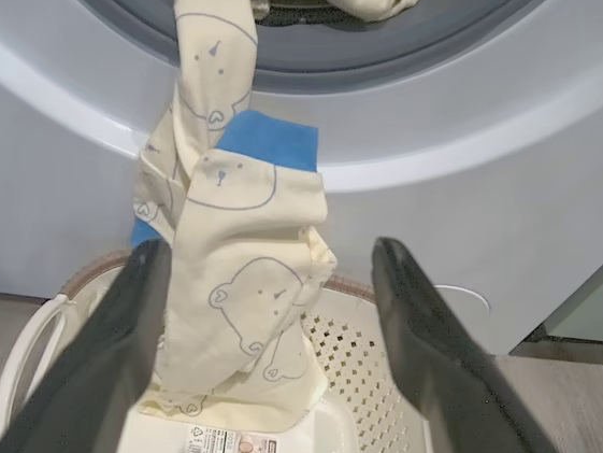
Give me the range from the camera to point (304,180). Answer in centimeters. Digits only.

32.4

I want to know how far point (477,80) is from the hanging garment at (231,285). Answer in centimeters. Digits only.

20.2

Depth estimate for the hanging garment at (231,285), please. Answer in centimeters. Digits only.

34.7

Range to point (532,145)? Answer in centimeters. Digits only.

33.9

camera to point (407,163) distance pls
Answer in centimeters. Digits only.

36.8

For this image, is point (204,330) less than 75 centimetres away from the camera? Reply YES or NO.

YES

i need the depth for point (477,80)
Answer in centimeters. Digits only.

32.3

